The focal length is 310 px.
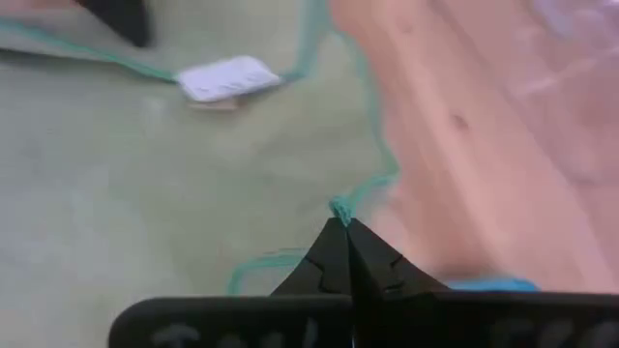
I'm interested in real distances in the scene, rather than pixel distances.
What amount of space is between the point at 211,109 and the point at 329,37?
9.3 cm

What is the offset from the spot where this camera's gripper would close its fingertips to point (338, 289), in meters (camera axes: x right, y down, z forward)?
(-0.005, 0.004, -0.048)

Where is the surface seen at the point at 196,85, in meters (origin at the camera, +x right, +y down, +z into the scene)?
(-0.073, -0.058, 0.200)

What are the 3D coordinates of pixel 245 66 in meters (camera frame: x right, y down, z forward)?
(-0.043, -0.072, 0.205)

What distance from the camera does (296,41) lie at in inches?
8.30

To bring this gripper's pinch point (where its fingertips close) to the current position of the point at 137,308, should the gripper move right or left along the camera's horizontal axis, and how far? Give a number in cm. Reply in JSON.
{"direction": "left", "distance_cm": 3.0}

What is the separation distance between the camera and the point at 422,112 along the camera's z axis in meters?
0.212

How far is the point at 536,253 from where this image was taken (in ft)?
0.677

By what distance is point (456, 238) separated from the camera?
205 mm

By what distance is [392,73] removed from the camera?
21.3 centimetres

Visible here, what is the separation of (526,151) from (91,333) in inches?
11.96

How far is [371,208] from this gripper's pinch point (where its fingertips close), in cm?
9.9

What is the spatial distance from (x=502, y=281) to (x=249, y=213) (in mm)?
166

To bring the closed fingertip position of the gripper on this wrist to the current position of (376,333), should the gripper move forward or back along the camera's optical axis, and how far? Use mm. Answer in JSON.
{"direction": "back", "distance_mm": 43}

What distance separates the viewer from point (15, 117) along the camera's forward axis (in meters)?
0.196

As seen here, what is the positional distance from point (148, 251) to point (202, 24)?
0.500 feet

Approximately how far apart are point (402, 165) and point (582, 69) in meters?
0.149

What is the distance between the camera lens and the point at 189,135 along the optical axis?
201 millimetres

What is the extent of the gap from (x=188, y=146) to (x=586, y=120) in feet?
0.894

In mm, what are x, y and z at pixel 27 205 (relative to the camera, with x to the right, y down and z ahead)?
(-177, 18, 193)

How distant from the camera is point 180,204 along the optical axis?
0.647 ft

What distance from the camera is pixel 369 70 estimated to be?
0.696ft
